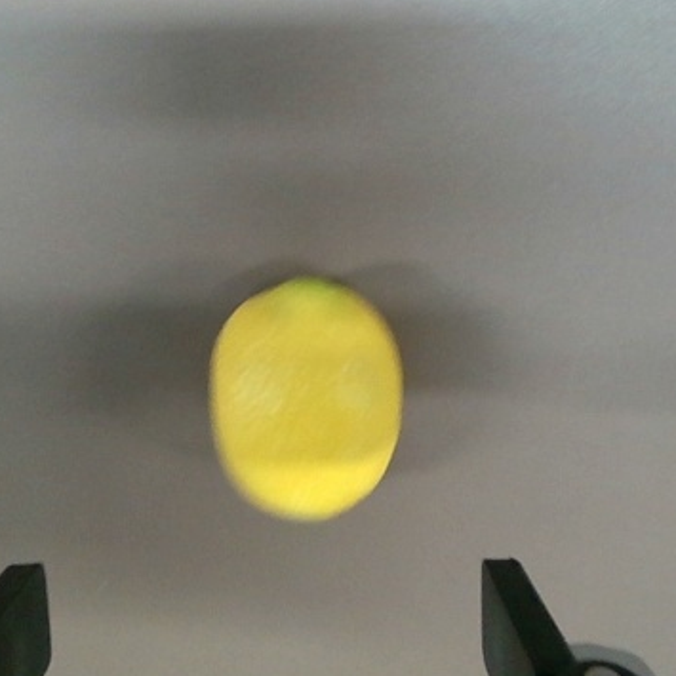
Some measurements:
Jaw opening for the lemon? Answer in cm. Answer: 6.2cm.
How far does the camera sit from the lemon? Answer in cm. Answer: 22.1cm.
